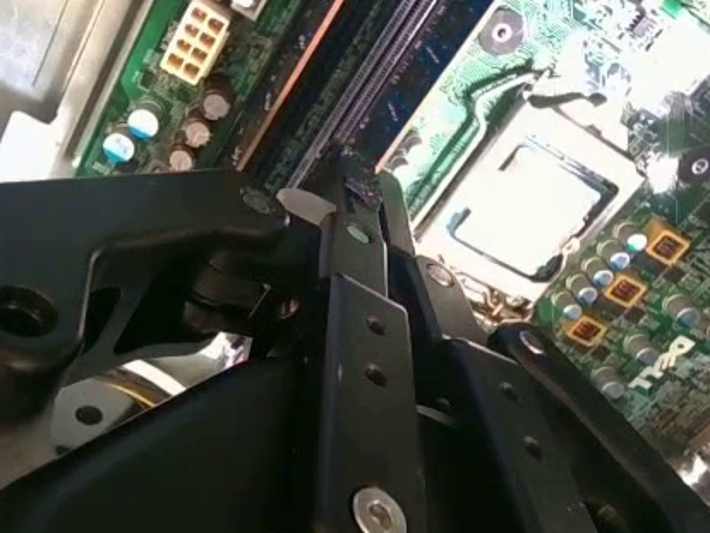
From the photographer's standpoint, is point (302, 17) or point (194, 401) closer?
point (194, 401)

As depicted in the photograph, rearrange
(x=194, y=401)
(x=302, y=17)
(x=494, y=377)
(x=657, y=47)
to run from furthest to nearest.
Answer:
1. (x=657, y=47)
2. (x=302, y=17)
3. (x=494, y=377)
4. (x=194, y=401)

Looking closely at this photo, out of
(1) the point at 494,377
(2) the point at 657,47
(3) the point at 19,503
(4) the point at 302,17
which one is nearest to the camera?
(3) the point at 19,503

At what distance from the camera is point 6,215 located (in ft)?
0.269

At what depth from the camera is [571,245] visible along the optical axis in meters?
0.206

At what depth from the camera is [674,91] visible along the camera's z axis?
7.38 inches

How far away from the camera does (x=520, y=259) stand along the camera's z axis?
208 mm

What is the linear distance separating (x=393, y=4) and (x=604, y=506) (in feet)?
0.390

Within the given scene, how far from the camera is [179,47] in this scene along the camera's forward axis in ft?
0.525

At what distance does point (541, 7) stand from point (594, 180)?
0.053 m

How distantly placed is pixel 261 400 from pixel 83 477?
0.025 metres

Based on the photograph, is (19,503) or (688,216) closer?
(19,503)

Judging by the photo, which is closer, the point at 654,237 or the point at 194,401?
the point at 194,401

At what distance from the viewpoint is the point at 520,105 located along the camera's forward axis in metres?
0.183

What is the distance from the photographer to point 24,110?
0.626 ft

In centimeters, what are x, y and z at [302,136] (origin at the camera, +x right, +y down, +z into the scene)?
(-1.4, -3.4, 17.7)

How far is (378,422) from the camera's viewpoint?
77 mm

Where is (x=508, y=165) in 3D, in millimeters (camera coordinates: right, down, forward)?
(43, -29, 192)

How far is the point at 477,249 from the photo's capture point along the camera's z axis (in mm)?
205

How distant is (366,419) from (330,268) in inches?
1.40

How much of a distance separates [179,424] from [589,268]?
16.8 cm

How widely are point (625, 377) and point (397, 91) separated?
0.461 feet

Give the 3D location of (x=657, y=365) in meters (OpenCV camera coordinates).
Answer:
(0.106, 0.035, 0.243)
